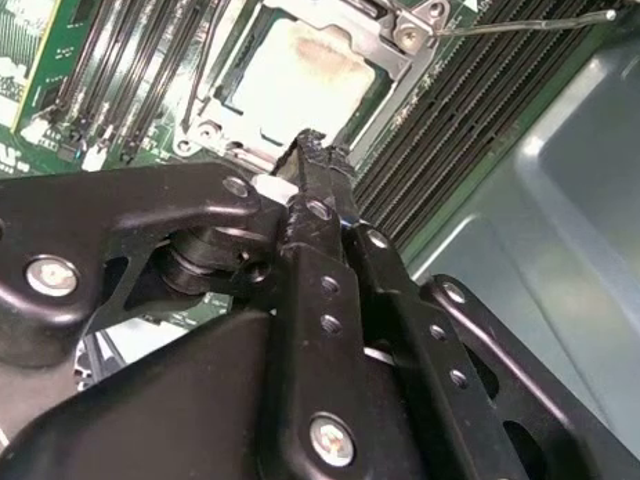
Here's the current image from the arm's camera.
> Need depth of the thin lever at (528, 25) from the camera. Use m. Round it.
0.19m
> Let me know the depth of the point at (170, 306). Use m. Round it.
0.10m
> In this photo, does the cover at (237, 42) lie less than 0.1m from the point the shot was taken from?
No
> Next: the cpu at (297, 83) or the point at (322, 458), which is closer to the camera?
The point at (322, 458)
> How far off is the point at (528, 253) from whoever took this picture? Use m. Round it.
0.21m
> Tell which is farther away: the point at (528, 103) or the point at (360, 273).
The point at (528, 103)
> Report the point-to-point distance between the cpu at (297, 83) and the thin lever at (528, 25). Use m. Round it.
0.08m
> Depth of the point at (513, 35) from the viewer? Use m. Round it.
0.20m
